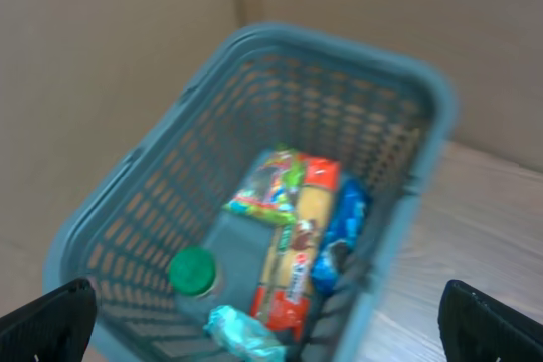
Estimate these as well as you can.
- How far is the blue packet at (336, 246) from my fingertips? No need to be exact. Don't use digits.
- Four hundred thirty-six millimetres
